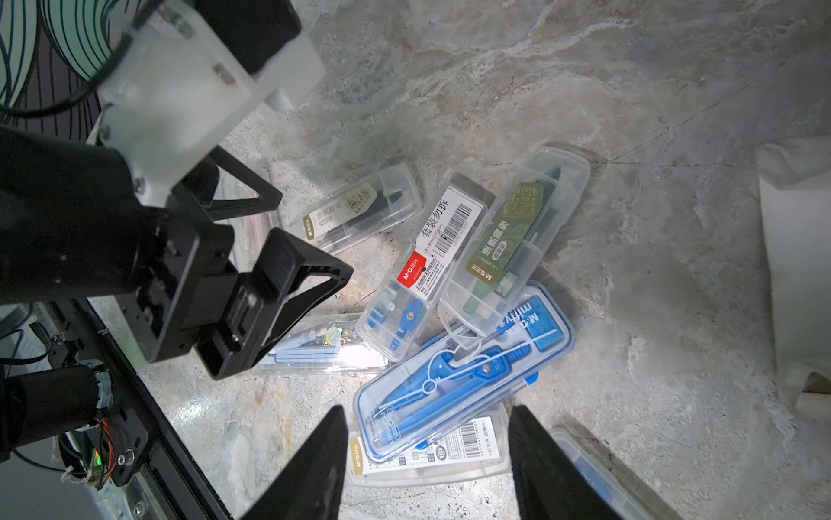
Question: Check the length of the barcode label @ column 448, row 224. Give it in m.
Answer: 0.079 metres

Question: How wide does the barcode label @ column 448, row 224 measure, in m?
Answer: 0.030 metres

Question: The blue case @ column 436, row 388 to the barcode label @ column 448, row 224, how far, in m?
Answer: 0.109 metres

